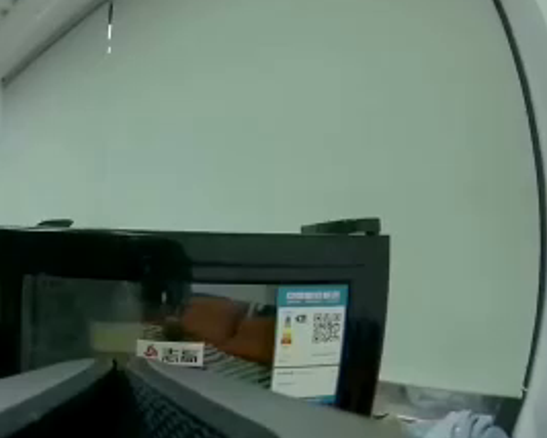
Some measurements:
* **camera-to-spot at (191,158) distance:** 1.3 m
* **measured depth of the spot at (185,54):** 1.3 m
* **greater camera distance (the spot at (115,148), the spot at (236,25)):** the spot at (115,148)
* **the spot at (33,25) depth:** 1.5 m
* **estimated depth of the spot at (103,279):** 0.2 m
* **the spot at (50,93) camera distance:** 1.7 m
